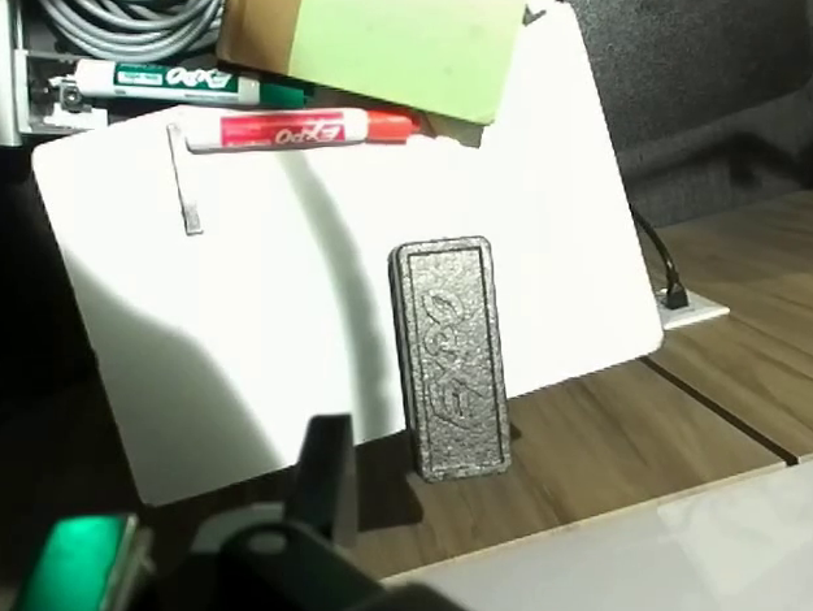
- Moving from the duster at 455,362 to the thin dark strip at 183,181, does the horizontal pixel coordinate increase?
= no
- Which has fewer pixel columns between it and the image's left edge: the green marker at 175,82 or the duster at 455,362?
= the green marker
